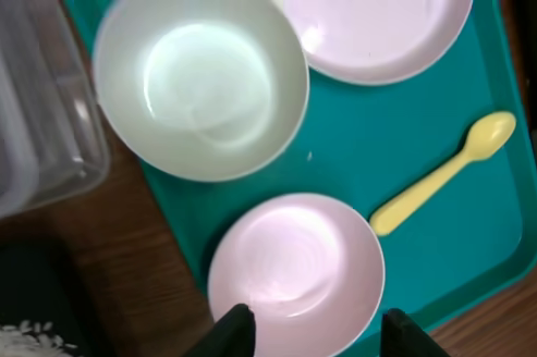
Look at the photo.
Would moving the gripper 30 centimeters in its pointing direction leave it still before the pinkish-white round bowl at <295, 271>? Return a boolean.
=> false
What two moves in the plane perpendicular to the gripper's axis would put the TCP in line with the greenish-white round bowl at <197, 88>? I need it in cm. Reply in plain English.
=> You'd go 8.3 centimeters to the left and 3.3 centimeters up.
Is the robot's tool lined up with the pinkish-white round bowl at <295, 271>, allowing 4 centimeters of error? Return a boolean.
=> false
